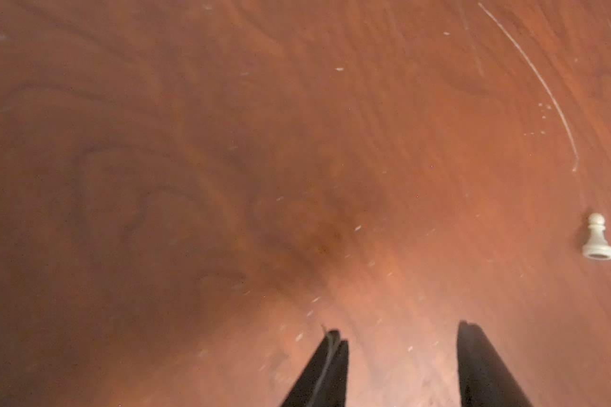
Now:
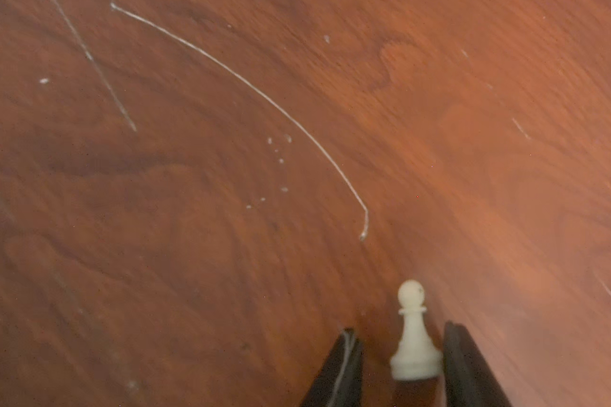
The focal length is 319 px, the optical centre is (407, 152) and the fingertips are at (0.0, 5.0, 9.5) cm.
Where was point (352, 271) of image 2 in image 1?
[565, 185]
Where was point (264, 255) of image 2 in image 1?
[528, 161]
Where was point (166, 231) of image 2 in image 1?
[488, 131]
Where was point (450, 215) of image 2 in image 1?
out of view
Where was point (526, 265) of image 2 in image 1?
out of view
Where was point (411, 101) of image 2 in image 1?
[610, 111]
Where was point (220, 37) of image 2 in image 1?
[526, 40]
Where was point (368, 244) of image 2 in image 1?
[575, 176]
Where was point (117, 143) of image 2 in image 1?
[473, 79]
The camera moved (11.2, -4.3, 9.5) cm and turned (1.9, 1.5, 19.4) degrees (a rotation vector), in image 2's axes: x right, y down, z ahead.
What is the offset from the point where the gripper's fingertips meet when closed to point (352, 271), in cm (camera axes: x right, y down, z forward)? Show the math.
In image 1: (565, 185)
Lens distortion: small
Without the rotation = (565, 185) rotated by (-1.9, -1.5, -19.4) degrees = (559, 143)
Shift in x = 559 - 352 = 207 px
Pixels from centre = 559 - 407 = 152 px
Depth = (focal length * move right - pixels from centre * move ahead) / shift = (319 * 11.2 - 152 * 9.5) / 207 = (3572.8 - 1444) / 207 = 2128.8 / 207 = 10.3 cm
Right of the camera ≈ -1.8 cm
Down from the camera ≈ 3.6 cm
Offset = (right, down, depth) - fingertips = (-1.8, 3.6, 10.3) - (0.0, 5.0, 9.5) = (-1.8, -1.4, 0.8) cm
If I closed now, would that point be between the fingertips? maybe
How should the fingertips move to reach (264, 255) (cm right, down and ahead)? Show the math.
In image 1: (528, 161)
Lens distortion: small
Without the rotation = (528, 161) rotated by (-1.9, -1.5, -19.4) degrees = (517, 132)
Shift in x = 517 - 264 = 253 px
Pixels from centre = 517 - 407 = 110 px
Depth = (focal length * move right - pixels from centre * move ahead) / shift = (319 * 11.2 - 110 * 9.5) / 253 = (3572.8 - 1045) / 253 = 2527.8 / 253 = 10.0 cm
Right of the camera ≈ -4.5 cm
Down from the camera ≈ 3.0 cm
Offset = (right, down, depth) - fingertips = (-4.5, 3.0, 10.0) - (0.0, 5.0, 9.5) = (-4.5, -2.0, 0.5) cm
If I closed now, would that point be between the fingertips? maybe
